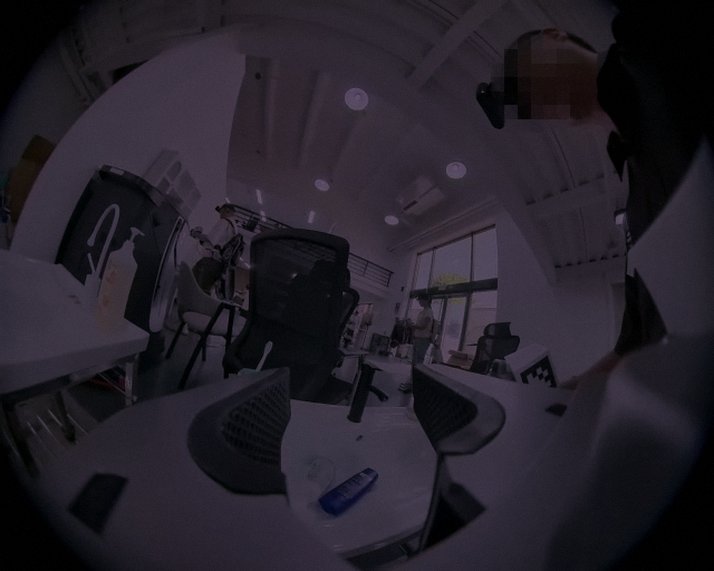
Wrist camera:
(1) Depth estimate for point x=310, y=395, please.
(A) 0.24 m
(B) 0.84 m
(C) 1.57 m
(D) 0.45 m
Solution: (D)
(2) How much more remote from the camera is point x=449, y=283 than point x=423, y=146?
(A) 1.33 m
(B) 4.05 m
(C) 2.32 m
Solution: (A)
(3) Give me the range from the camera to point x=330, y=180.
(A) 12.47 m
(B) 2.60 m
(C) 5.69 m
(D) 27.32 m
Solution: (C)
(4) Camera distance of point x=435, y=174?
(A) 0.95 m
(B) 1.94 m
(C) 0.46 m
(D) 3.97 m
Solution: (D)
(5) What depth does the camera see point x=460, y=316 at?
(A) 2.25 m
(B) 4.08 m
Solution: (B)
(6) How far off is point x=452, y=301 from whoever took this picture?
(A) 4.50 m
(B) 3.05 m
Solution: (A)
